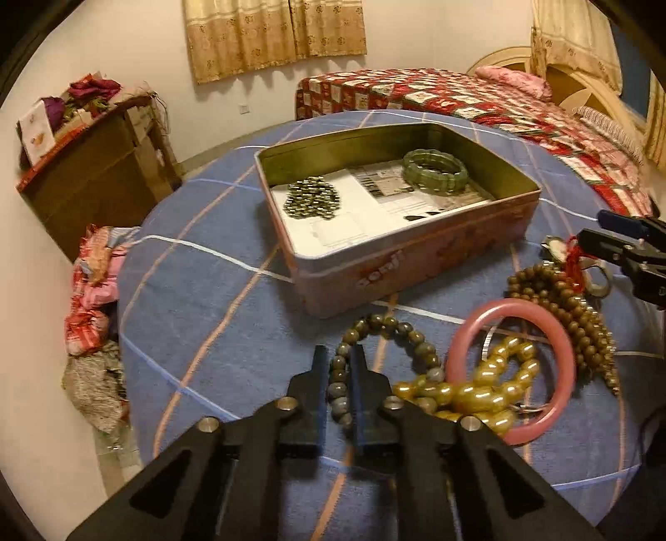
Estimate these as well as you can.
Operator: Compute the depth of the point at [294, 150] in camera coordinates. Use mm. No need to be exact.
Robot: Roughly 209mm.
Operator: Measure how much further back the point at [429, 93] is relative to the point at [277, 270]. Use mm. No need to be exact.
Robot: Roughly 399mm.
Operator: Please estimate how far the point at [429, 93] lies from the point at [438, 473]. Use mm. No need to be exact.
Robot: Roughly 858mm.
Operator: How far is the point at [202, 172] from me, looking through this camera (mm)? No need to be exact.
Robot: Roughly 275mm.
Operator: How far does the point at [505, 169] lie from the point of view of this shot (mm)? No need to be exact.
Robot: Roughly 173mm.
